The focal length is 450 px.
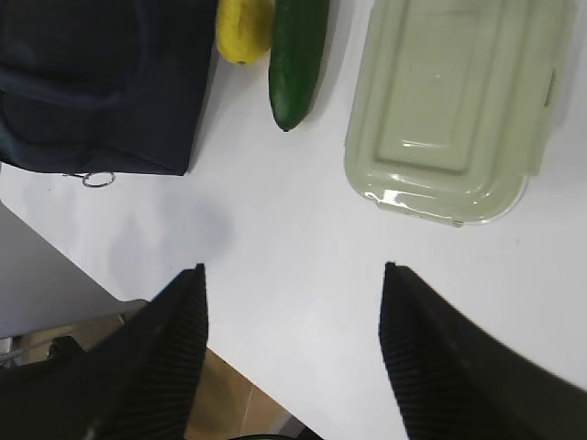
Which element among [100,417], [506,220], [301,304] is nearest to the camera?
[100,417]

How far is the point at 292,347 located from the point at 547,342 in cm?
19.4

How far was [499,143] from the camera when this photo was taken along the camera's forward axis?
0.224 meters

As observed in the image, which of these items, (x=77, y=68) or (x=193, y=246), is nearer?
(x=77, y=68)

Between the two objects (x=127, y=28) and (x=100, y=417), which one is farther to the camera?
(x=127, y=28)

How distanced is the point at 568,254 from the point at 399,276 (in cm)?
19.8

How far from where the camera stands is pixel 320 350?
36.2 centimetres

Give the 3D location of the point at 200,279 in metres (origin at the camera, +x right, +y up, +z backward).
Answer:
(-0.024, -0.019, -0.112)

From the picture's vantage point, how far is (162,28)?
15.03 inches

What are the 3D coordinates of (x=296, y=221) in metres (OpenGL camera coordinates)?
(0.001, -0.015, -0.377)

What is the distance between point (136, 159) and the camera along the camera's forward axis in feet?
1.331

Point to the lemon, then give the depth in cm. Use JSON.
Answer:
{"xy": [243, 27], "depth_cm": 36.3}

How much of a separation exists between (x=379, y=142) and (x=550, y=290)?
0.429 ft

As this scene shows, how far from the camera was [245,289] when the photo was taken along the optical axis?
0.414m

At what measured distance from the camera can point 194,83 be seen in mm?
427

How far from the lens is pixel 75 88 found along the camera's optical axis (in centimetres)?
32.4

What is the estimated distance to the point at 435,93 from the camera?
0.243 metres

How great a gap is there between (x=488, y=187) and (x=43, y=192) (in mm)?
654
